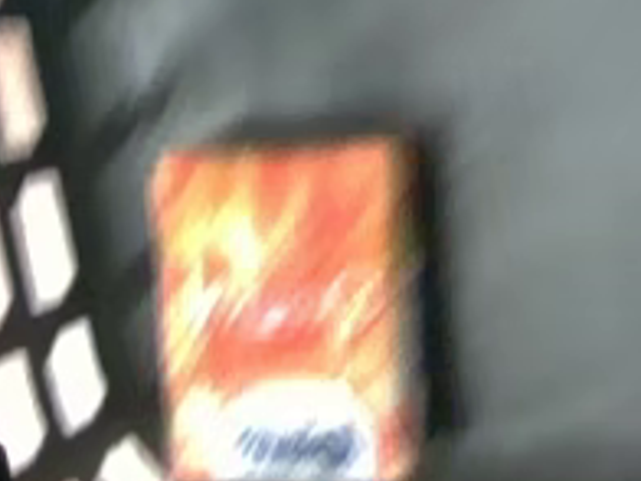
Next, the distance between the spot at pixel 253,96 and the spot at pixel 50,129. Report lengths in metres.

It comes to 0.049 metres.

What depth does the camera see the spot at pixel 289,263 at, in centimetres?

Roughly 23.3 centimetres.

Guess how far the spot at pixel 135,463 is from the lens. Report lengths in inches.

Somewhere near 10.3 inches.

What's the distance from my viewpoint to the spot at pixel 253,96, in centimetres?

25.2 centimetres.

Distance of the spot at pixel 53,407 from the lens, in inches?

Its depth is about 9.7 inches.

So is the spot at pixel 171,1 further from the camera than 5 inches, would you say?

Yes

